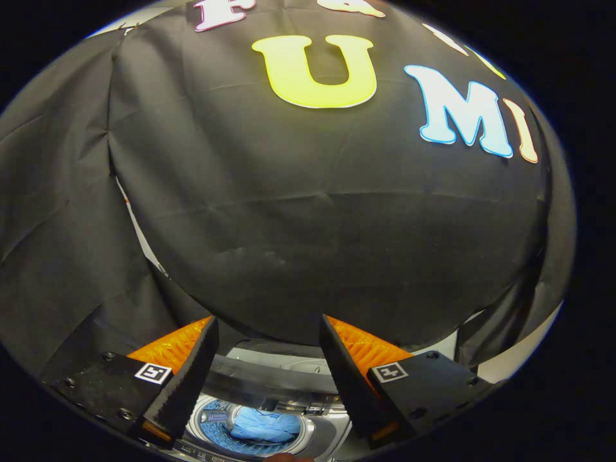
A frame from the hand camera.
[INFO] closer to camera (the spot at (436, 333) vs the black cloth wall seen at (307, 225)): The black cloth wall seen at (307, 225).
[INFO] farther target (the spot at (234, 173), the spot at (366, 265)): The spot at (366, 265).
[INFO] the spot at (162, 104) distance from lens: 36.9 cm.
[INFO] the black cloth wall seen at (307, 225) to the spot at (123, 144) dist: 62.7 cm.
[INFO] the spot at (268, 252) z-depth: 63.9 cm.
